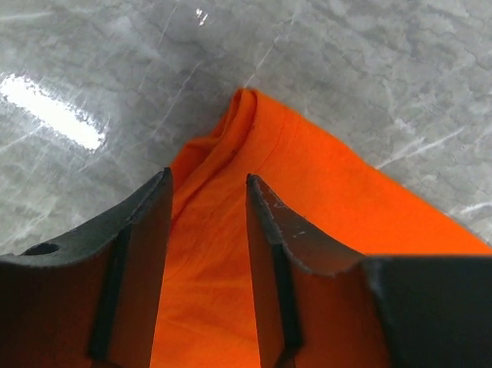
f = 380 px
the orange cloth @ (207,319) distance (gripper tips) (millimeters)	87
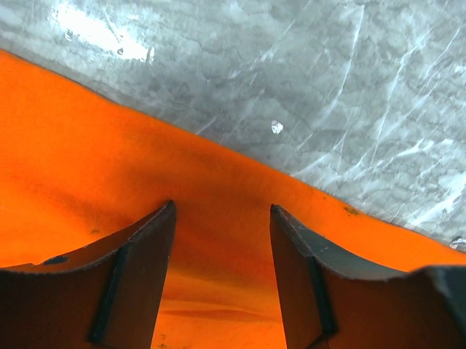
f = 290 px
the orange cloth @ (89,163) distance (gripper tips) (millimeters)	68
